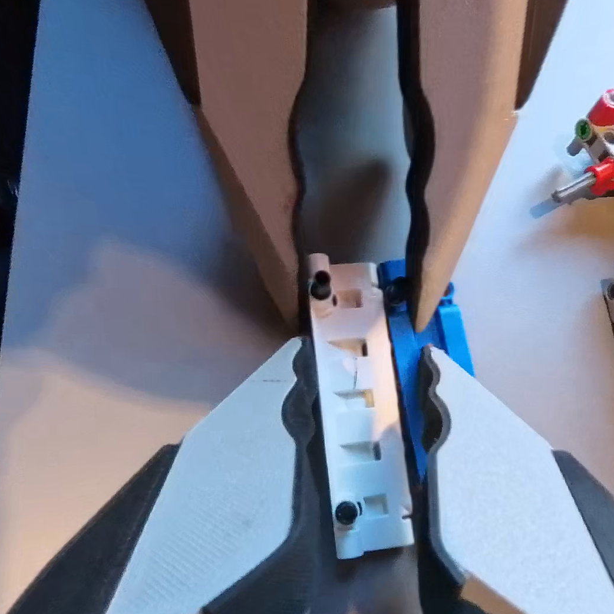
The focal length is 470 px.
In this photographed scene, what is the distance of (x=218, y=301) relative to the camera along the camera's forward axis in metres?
0.16

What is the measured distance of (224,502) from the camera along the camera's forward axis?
0.258ft

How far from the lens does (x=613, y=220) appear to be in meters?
0.17

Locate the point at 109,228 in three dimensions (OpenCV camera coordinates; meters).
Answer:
(-0.061, -0.022, 0.171)

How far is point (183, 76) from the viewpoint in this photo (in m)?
0.12

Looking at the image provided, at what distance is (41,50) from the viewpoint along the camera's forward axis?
19.4cm

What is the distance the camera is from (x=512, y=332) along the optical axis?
15.6 centimetres

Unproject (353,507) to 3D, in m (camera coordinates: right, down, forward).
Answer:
(0.013, 0.057, 0.124)

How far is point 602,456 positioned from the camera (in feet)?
0.46

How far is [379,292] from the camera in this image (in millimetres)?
155

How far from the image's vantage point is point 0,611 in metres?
0.13
